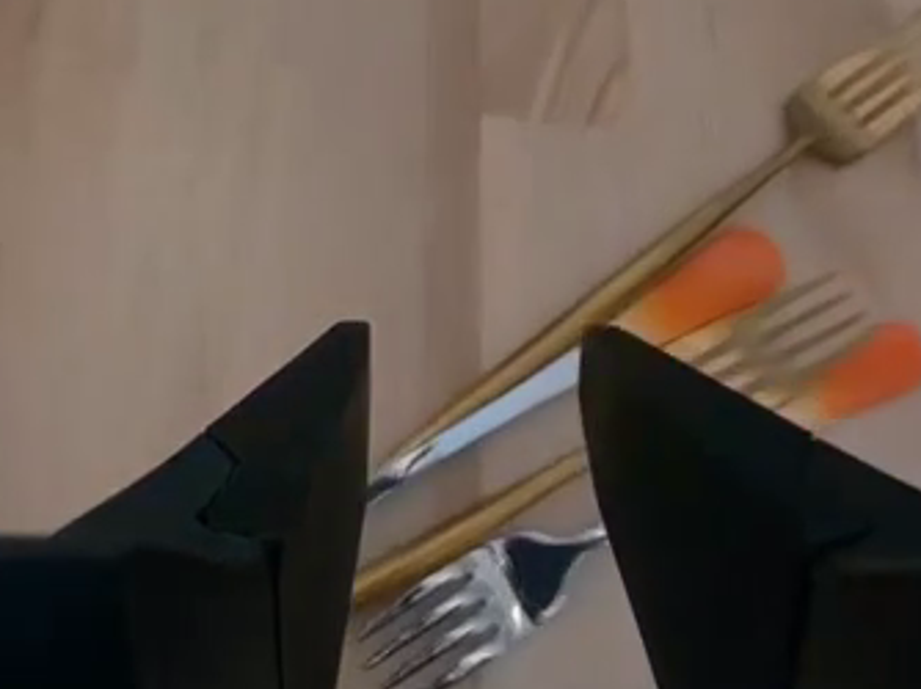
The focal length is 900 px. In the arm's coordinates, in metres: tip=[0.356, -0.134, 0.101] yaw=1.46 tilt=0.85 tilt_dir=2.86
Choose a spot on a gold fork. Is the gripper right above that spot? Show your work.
Gold fork: pixel (790, 337)
Spot straight below the gripper: (362, 515)
Offset right in the picture ≈ 0.113 m
Offset up in the picture ≈ 0.049 m
Picture right, in the arm's axes = (cos(yaw), sin(yaw)) = (cos(1.46), sin(1.46)) = (0.111, 0.994)
Picture up, in the arm's axes = (-sin(yaw), cos(yaw)) = (-0.994, 0.111)
Move = offset right * picture right + offset up * picture up = 0.113 * (0.111, 0.994) + 0.049 * (-0.994, 0.111) = (-0.036, 0.118) m
New position = tip + move = (0.356, -0.134) + (-0.036, 0.118) = (0.320, -0.016) m
Distance to move = sqrt((-0.036)^2 + 0.118^2) = 0.123 m
Lined up (within 0.02 m)? 0.123 >= 0.02, so no
